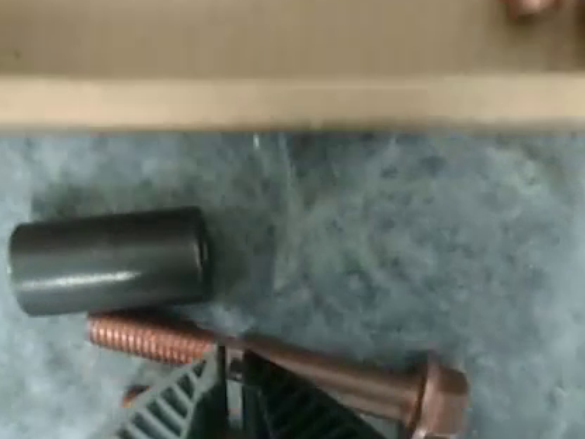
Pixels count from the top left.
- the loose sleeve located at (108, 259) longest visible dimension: 40 mm
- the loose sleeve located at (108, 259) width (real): 19 mm
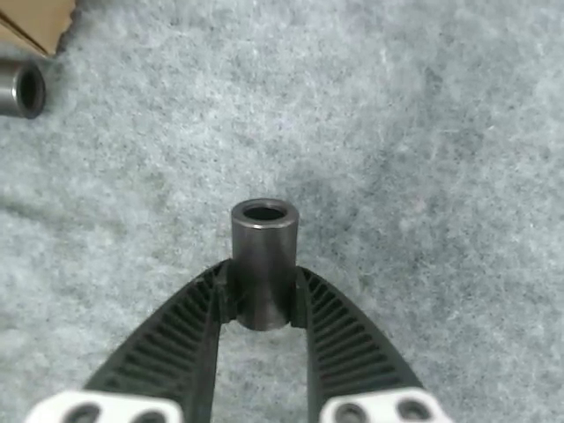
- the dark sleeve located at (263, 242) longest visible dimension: 41 mm
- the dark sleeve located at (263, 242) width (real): 17 mm
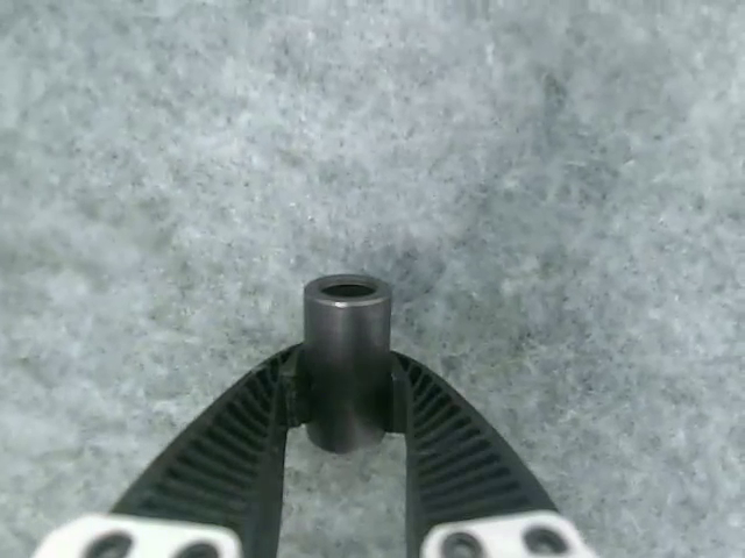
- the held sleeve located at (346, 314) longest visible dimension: 40 mm
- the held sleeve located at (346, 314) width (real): 20 mm
